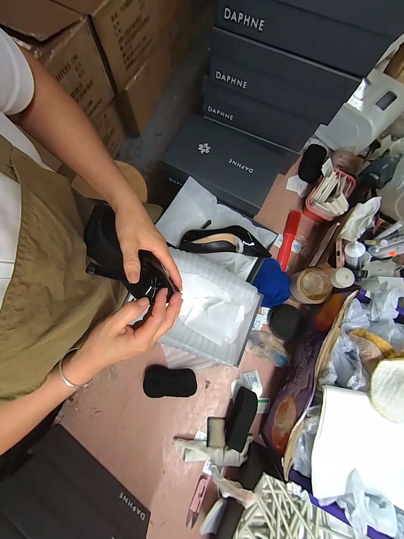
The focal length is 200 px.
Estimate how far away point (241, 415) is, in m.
0.46
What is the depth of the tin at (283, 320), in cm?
53.1
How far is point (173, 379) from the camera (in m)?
0.48
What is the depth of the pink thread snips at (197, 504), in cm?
45.9
